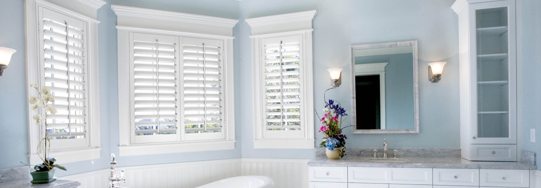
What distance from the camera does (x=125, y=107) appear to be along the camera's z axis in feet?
12.6

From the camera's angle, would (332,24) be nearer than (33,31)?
No

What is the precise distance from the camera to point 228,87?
175 inches

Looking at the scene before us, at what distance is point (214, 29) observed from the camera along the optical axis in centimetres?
438

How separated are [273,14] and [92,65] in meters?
2.20

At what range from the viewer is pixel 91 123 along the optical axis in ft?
11.5

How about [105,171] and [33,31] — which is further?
[105,171]

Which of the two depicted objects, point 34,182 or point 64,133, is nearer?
point 34,182

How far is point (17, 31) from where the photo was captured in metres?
2.81

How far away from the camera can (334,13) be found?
4.20m

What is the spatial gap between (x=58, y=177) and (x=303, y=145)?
8.37 ft

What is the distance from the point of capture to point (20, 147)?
279cm

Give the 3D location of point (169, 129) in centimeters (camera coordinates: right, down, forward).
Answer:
(-118, 42, 404)

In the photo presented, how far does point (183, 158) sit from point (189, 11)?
1802 millimetres

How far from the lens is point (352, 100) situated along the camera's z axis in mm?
4055

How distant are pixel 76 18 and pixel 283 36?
7.43 ft

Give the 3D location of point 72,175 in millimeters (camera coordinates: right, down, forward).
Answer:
(-1862, 768, 3260)

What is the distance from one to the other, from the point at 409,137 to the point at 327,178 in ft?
3.61

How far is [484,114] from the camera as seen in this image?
3490 millimetres

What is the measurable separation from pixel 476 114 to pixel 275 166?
2295mm

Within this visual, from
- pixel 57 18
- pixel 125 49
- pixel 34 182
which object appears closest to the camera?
pixel 34 182

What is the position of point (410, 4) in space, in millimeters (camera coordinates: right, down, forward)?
(1600, -1019, 3961)

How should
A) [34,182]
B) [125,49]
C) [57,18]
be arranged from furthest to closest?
[125,49]
[57,18]
[34,182]
